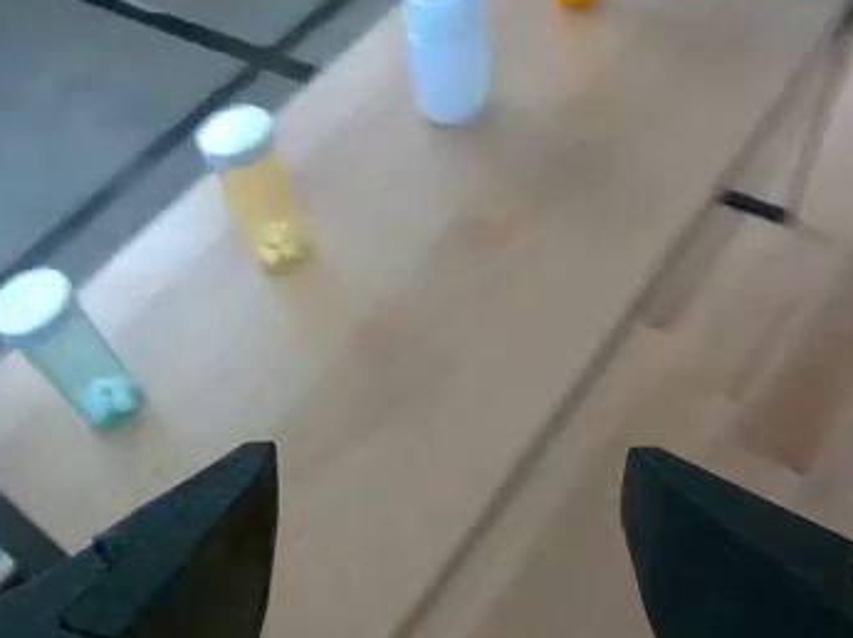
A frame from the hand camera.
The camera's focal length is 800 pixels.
### check: width of the small pale medicine bottle near x=38, y=322 < 1.2 centimetres? Answer yes or no.
no

### Please tell me how long the small pale medicine bottle near x=38, y=322 is.
6 centimetres

### Is it the cap near x=236, y=129 or the small pale medicine bottle near x=38, y=322 that's farther from the camera?
the cap

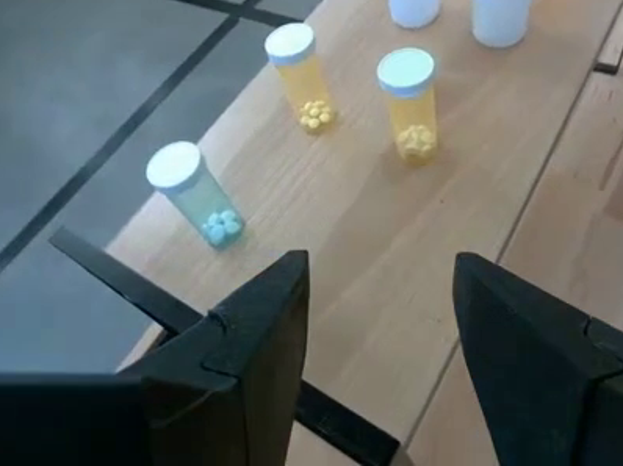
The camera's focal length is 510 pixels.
### check: width of the white cap near x=406, y=69 < 5 centimetres? Answer yes or no.
yes

### Please tell me how long the yellow medicine bottle near x=290, y=44 is.
7 centimetres

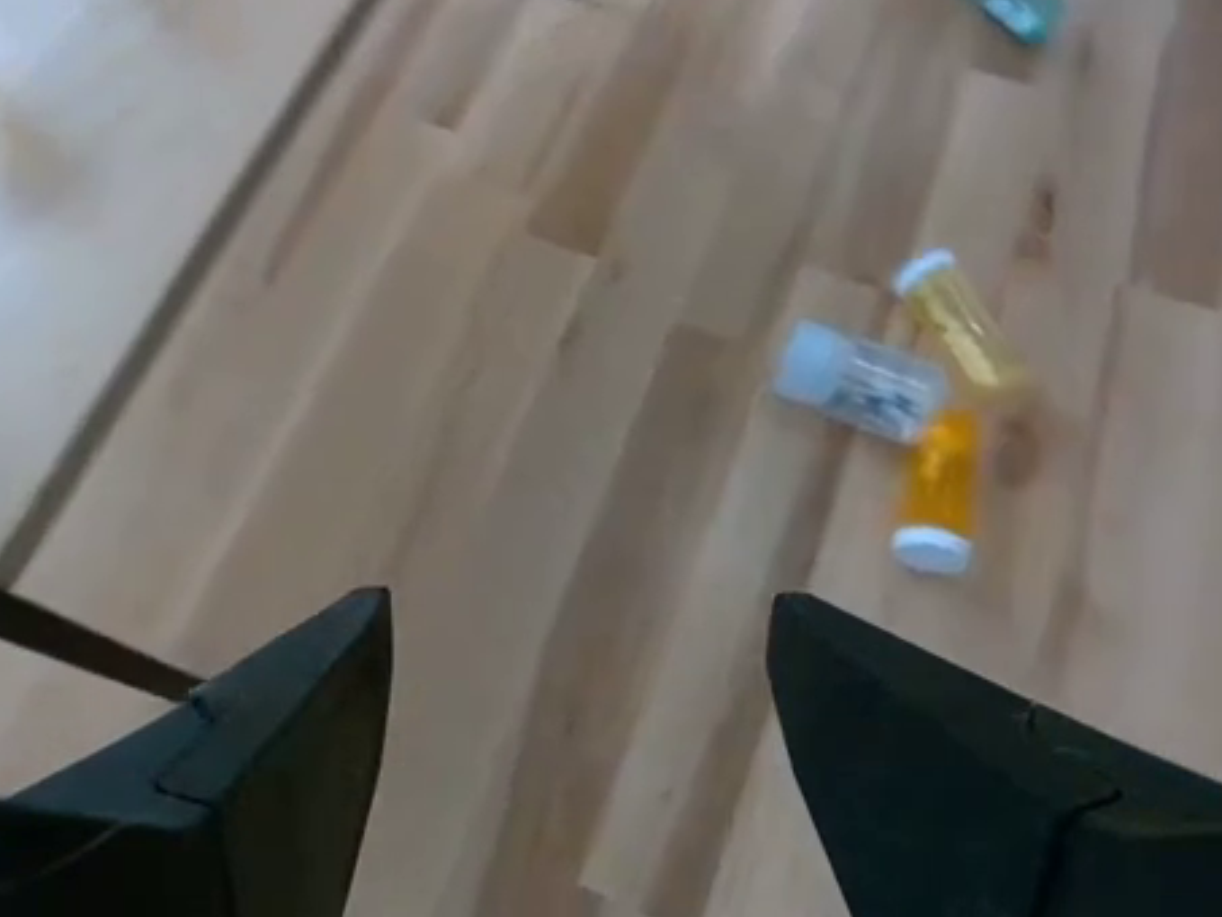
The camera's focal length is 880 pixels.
### check: width of the white bottle near x=880, y=389 < 4.9 centimetres? Answer yes or no.
yes

### Please tell me how long the white bottle near x=880, y=389 is.
6 centimetres

